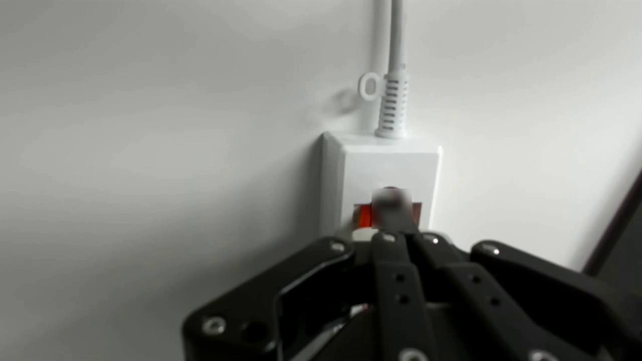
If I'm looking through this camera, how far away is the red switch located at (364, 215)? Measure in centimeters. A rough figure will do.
17 centimeters
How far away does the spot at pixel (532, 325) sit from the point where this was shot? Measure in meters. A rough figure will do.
0.08 meters
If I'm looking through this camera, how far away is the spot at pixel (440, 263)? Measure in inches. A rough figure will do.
4 inches
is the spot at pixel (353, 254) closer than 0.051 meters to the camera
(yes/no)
no
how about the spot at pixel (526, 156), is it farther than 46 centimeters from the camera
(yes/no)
no
